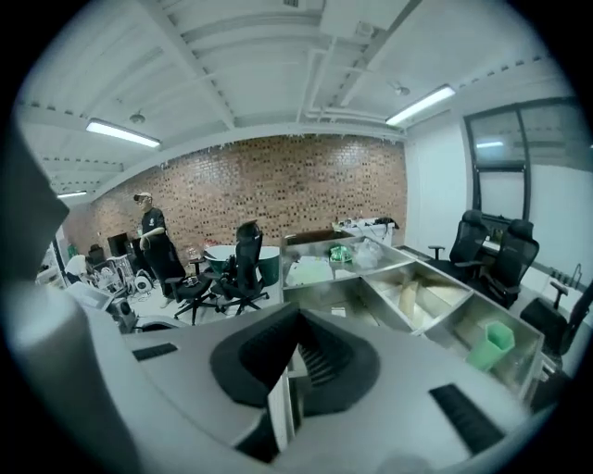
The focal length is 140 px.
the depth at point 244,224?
124.3 cm.
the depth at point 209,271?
206.9 cm.
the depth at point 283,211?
239.8 cm.
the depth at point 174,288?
120.3 cm.
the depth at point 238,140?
201.4 cm.
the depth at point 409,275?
38.3 cm.
